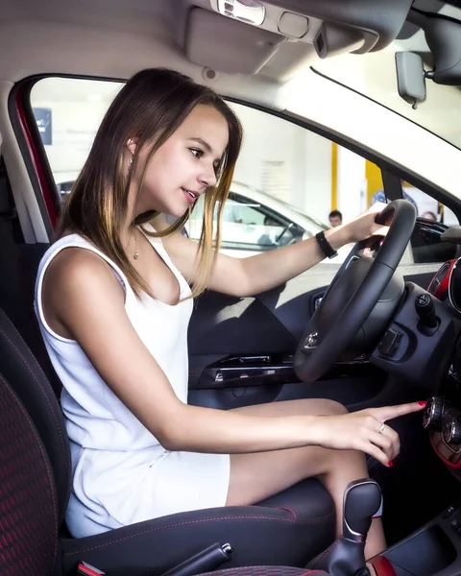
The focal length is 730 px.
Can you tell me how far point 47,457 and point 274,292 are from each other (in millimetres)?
959

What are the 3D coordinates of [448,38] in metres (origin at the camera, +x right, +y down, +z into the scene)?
(0.36, -0.41, 1.19)

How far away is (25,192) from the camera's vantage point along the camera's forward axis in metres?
1.95

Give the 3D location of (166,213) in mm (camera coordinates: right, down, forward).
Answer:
(-122, -142, 1387)

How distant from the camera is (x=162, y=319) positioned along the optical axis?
4.24 feet

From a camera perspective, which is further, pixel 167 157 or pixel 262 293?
pixel 262 293

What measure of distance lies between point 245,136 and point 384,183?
1.70ft

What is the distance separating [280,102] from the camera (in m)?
1.69

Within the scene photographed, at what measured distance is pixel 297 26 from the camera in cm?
130

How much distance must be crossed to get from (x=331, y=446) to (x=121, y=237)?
533 mm

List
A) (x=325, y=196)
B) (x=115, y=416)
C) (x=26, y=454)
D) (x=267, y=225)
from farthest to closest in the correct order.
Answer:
1. (x=325, y=196)
2. (x=267, y=225)
3. (x=115, y=416)
4. (x=26, y=454)

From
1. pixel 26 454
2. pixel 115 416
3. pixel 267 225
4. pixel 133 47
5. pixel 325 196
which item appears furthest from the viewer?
pixel 325 196

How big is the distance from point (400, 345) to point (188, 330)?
69 cm

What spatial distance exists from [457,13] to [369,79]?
0.72 m

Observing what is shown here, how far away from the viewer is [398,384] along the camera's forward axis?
1.80 metres

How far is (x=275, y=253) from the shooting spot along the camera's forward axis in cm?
175

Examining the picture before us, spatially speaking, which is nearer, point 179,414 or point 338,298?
point 179,414

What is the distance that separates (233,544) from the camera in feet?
3.90

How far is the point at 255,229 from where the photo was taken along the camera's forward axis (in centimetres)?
336

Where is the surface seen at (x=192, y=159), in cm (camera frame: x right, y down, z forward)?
(-7, -23, 129)

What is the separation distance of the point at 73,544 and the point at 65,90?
4.50 ft

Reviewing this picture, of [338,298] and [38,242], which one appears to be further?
[38,242]

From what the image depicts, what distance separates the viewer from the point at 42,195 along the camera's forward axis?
199cm
